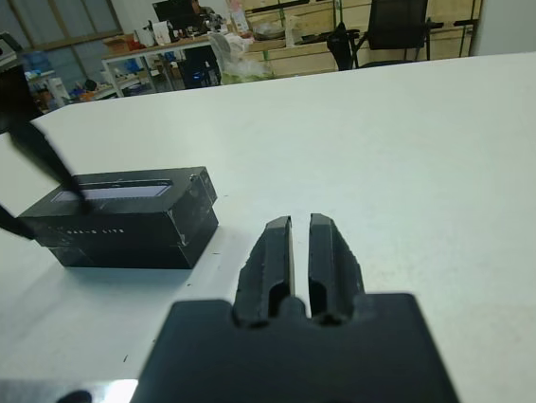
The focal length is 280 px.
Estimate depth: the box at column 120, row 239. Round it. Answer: Looks like 17 centimetres.
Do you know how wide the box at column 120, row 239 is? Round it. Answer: About 7 centimetres.
